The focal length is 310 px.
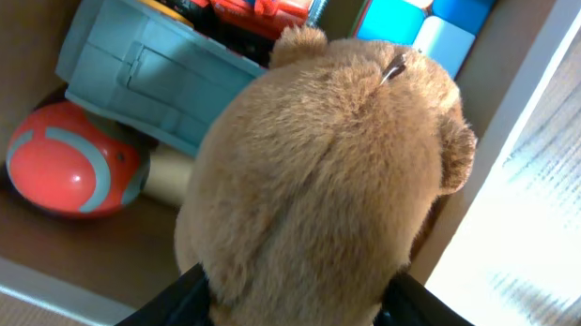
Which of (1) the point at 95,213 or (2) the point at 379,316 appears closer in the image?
(2) the point at 379,316

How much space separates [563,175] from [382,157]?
0.195m

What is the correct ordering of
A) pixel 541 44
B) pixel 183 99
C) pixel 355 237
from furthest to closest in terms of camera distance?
1. pixel 183 99
2. pixel 541 44
3. pixel 355 237

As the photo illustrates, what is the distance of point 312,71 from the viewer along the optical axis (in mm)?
84

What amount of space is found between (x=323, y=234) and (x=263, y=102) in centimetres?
3.8

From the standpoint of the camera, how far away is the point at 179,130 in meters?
0.128

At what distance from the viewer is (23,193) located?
0.131 m

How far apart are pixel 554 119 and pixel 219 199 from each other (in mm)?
218

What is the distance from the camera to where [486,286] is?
0.691 feet

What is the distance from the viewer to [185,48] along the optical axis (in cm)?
12.0

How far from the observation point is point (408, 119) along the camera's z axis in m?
0.082

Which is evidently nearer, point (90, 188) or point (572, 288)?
point (90, 188)

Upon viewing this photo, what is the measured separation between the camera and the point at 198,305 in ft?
0.244

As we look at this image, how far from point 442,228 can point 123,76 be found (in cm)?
13.1

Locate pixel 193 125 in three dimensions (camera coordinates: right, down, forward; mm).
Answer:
(-40, -16, 128)

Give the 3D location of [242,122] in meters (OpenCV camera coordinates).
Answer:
(-0.013, -0.011, 0.082)

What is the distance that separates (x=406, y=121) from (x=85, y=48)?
0.389 ft

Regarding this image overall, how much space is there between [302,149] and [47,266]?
4.29 inches

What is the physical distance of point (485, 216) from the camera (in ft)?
0.660

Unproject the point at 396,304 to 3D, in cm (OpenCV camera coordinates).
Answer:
(2.4, 3.2, 6.7)

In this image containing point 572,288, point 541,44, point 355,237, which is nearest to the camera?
point 355,237

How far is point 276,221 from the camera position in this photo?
0.245 ft

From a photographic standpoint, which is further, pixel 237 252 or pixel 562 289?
pixel 562 289
